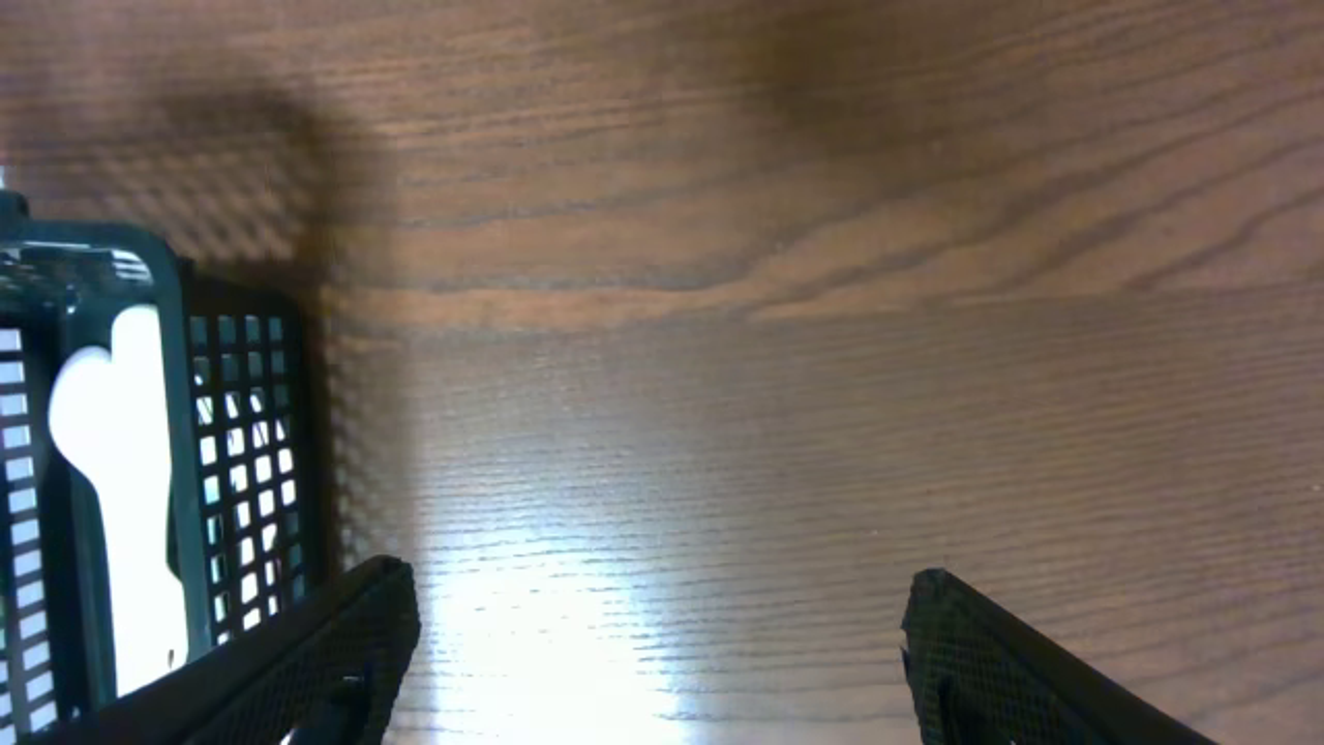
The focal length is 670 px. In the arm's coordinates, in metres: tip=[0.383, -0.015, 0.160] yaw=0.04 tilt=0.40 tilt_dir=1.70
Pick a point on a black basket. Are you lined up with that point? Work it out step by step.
Black basket: at (48, 510)
Going straight down, the gripper lands at: (673, 445)
Gap right in the picture: about -0.246 m
Gap up in the picture: about -0.028 m
Picture right, in the arm's axes = (cos(yaw), sin(yaw)) = (cos(0.04), sin(0.04)) = (0.999, 0.040)
Picture up, in the arm's axes = (-sin(yaw), cos(yaw)) = (-0.040, 0.999)
Move = gap right * picture right + gap up * picture up = -0.246 * (0.999, 0.040) + (-0.028) * (-0.040, 0.999) = (-0.245, -0.038) m
Target = tip + move = (0.383, -0.015) + (-0.245, -0.038) = (0.138, -0.053) m
Distance to move = sqrt((-0.245)^2 + (-0.038)^2) = 0.248 m
Lined up (within 0.02 m)? 0.248 >= 0.02, so no
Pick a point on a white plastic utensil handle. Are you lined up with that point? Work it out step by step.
White plastic utensil handle: at (108, 396)
Going straight down, the gripper lands at: (673, 445)
Gap right in the picture: about -0.223 m
Gap up in the picture: about 0.017 m
Picture right, in the arm's axes = (cos(yaw), sin(yaw)) = (cos(0.04), sin(0.04)) = (0.999, 0.040)
Picture up, in the arm's axes = (-sin(yaw), cos(yaw)) = (-0.040, 0.999)
Move = gap right * picture right + gap up * picture up = -0.223 * (0.999, 0.040) + 0.017 * (-0.040, 0.999) = (-0.223, 0.008) m
Target = tip + move = (0.383, -0.015) + (-0.223, 0.008) = (0.160, -0.007) m
Distance to move = sqrt((-0.223)^2 + 0.008^2) = 0.223 m
Lined up (within 0.02 m)? 0.223 >= 0.02, so no
